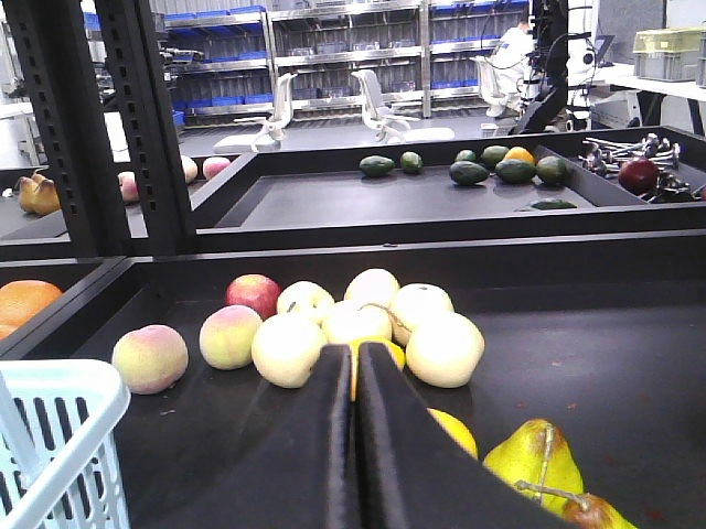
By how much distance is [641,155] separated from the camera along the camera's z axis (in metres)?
1.36

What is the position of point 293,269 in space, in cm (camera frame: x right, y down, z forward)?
(-8.3, 3.3, 81.3)

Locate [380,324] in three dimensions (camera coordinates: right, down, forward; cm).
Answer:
(3.4, 8.8, 62.1)

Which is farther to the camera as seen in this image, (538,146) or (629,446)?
(538,146)

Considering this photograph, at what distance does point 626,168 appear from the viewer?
1153 mm

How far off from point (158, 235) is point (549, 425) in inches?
25.79

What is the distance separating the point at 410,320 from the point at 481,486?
22.18 inches

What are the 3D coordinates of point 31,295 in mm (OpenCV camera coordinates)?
(-418, 64, 725)

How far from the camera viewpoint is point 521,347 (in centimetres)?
65.1

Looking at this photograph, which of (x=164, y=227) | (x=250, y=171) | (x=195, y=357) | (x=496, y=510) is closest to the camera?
(x=496, y=510)

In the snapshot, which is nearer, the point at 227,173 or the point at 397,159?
the point at 227,173

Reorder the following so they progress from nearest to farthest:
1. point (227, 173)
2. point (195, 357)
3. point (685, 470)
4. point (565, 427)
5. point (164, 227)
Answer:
1. point (685, 470)
2. point (565, 427)
3. point (195, 357)
4. point (164, 227)
5. point (227, 173)

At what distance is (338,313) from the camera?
0.63m

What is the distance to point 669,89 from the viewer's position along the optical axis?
2.36m

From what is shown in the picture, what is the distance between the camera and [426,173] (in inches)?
58.65

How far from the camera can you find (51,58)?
788mm

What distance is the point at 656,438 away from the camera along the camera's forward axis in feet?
1.62

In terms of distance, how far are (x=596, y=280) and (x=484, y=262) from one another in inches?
6.39

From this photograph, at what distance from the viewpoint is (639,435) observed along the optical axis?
0.50 meters

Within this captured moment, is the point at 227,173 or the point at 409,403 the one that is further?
the point at 227,173

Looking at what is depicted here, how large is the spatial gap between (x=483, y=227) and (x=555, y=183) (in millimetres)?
487

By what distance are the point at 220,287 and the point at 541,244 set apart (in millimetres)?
478

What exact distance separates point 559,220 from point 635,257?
132 mm
